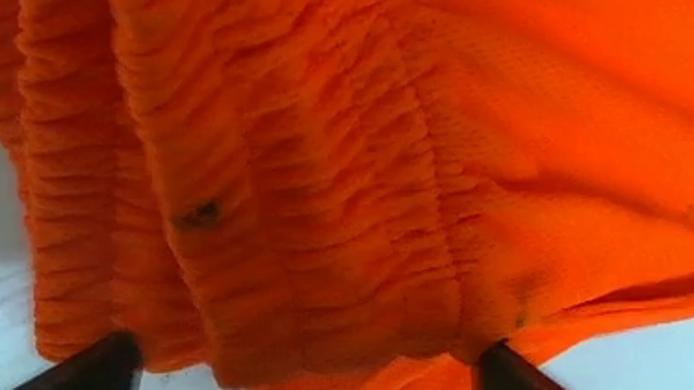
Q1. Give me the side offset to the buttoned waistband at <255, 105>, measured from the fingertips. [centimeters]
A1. I can't spot any buttoned waistband.

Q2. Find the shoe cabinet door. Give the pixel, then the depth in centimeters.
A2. No shoe cabinet door in view, so I can't say.

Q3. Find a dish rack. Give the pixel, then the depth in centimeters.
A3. I don't see any dish rack in this image.

